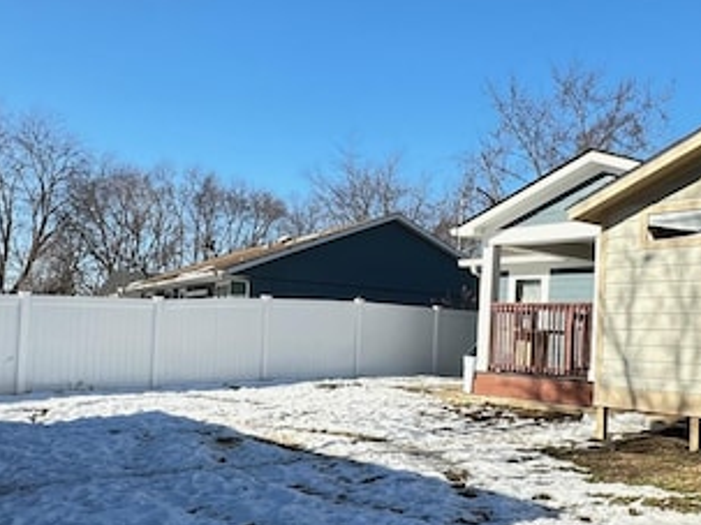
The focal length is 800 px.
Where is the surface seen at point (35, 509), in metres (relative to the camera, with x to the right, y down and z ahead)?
(-2.14, 1.70, 5.51)

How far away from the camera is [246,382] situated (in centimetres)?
1565

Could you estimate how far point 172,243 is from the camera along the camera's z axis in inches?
1701

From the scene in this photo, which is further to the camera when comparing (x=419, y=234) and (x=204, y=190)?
(x=204, y=190)

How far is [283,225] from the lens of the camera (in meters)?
45.4

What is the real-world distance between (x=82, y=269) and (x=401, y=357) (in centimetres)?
2551

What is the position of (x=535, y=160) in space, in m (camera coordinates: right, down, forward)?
(7.24, -3.91, 31.04)

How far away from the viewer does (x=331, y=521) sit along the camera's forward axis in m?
5.15

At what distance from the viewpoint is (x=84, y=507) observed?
557 cm

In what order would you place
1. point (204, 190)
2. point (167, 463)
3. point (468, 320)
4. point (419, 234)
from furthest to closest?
point (204, 190), point (419, 234), point (468, 320), point (167, 463)

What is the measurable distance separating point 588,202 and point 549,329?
431 cm

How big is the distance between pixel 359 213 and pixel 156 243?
10893mm

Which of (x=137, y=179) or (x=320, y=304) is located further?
(x=137, y=179)

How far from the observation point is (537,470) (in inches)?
273

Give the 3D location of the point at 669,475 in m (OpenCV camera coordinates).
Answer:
(2.74, 1.83, 6.60)

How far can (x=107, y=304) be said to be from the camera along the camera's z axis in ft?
46.7

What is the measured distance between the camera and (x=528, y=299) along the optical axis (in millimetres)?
16014

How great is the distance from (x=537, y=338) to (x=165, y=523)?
906 cm

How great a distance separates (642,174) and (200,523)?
5.96 metres

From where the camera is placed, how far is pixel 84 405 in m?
11.5

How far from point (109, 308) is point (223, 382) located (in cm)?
256

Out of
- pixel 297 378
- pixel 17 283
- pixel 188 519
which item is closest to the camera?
pixel 188 519

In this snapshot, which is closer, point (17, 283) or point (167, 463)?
point (167, 463)
